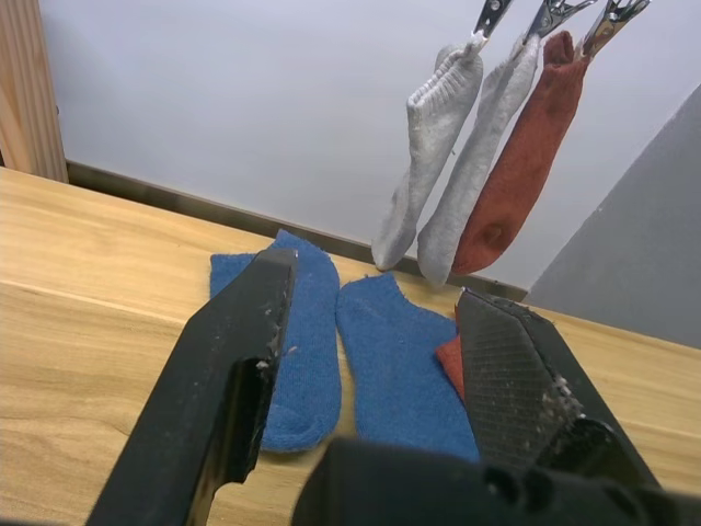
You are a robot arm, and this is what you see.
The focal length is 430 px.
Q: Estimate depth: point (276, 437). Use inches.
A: Approx. 9.3 in.
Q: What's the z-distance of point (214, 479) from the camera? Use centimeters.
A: Approx. 6.1 cm.
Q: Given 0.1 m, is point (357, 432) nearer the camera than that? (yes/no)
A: No.
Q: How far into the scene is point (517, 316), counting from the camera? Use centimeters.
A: Approx. 8.0 cm.
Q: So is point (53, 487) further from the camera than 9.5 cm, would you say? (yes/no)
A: Yes.
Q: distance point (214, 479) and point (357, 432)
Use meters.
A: Approx. 0.206 m.
